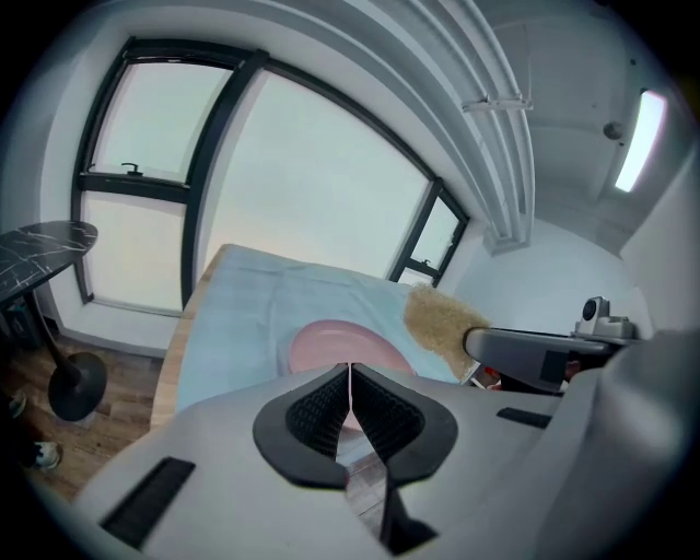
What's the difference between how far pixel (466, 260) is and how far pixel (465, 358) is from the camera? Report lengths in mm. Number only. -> 1653
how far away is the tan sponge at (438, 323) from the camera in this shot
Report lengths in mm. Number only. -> 133
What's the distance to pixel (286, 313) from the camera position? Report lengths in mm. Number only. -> 376
